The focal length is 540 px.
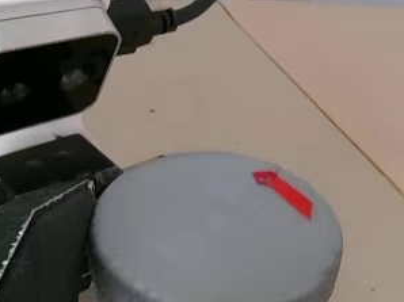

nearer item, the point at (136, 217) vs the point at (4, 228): The point at (4, 228).
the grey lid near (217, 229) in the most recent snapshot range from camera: 10 centimeters.
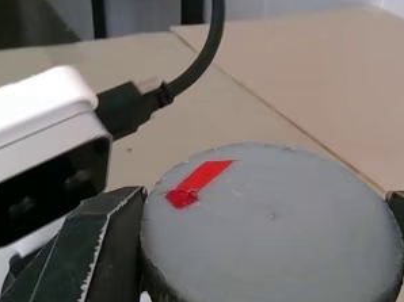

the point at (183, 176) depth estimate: 11 centimeters.
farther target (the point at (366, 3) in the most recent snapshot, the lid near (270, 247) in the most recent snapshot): The point at (366, 3) in the most recent snapshot.
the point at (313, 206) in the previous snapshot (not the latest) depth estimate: 10 centimeters.
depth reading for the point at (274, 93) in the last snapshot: 61 centimeters.
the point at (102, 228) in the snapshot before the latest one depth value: 10 centimeters.
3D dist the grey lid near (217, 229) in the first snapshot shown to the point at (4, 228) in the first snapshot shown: 4 centimeters.
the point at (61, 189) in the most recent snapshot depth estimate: 17 centimeters.
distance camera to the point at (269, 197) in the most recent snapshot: 10 centimeters.
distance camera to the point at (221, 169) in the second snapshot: 11 centimeters.
